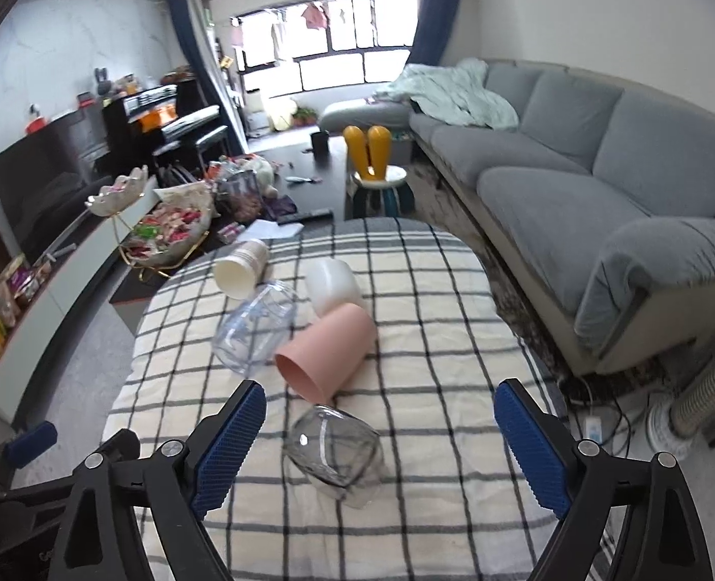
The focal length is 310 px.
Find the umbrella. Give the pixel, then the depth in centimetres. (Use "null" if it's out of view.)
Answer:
null
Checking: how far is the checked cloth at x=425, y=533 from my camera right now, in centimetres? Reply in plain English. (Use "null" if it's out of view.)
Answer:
Depth: 20.7 centimetres.
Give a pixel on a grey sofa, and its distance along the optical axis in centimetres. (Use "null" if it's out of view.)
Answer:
x=603, y=202, 76.7 centimetres
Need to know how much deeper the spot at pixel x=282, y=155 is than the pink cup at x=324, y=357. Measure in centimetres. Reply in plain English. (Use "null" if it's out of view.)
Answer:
113.0 centimetres farther.
